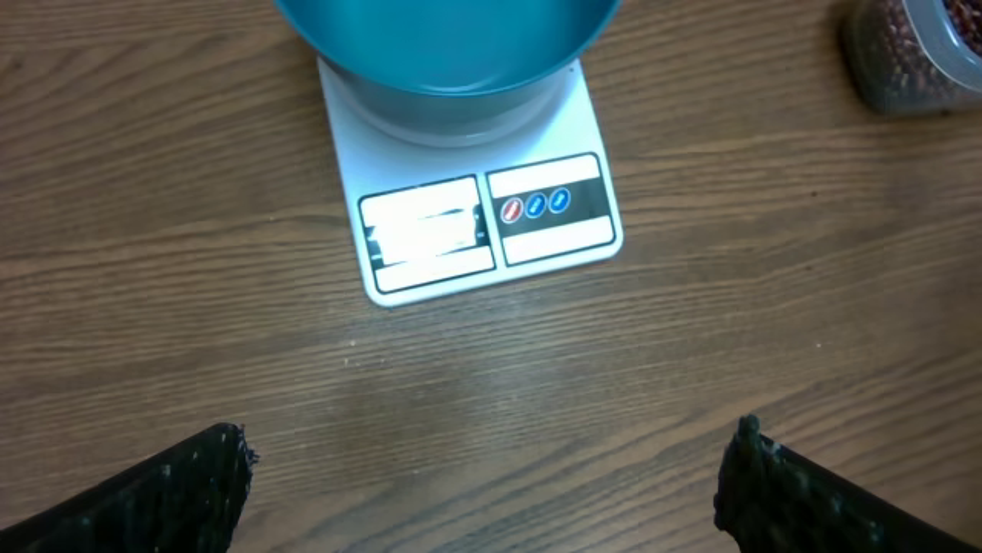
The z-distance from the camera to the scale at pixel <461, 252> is 0.281 m.
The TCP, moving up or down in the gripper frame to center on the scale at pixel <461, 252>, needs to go 0.039 m down.
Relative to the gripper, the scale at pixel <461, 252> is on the left.
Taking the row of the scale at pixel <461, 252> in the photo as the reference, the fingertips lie below it.
